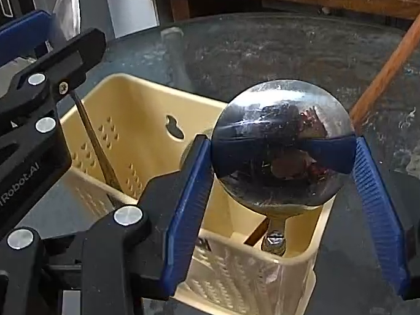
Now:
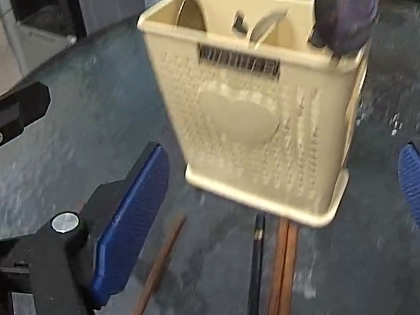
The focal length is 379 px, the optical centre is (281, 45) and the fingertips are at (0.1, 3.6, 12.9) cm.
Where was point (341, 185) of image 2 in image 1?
[307, 289]
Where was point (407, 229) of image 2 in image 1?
out of view
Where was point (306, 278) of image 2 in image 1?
out of view
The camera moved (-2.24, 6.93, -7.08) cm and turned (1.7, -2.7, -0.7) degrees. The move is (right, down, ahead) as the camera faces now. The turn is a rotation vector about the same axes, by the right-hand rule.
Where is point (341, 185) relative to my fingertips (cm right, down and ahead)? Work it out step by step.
Match in image 1: (307, 289)
Lens distortion: too large to triangulate
Depth by eye ≈ 30.1 cm
Right of the camera ≈ 5.0 cm
Down from the camera ≈ 11.8 cm
Offset = (right, down, depth) − fingertips = (5.0, 11.8, 30.1) − (0.1, 3.6, 12.9) = (4.9, 8.2, 17.2) cm
Is that point where the fingertips would close? no
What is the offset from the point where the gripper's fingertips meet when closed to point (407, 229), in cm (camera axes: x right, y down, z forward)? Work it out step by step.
Match in image 1: out of view, so can't triangulate
Depth by eye ≈ 26.4 cm
Right of the camera ≈ 10.0 cm
Down from the camera ≈ 14.6 cm
Offset = (right, down, depth) − fingertips = (10.0, 14.6, 26.4) − (0.1, 3.6, 12.9) = (9.9, 11.0, 13.5) cm
Is that point where the fingertips would close? no
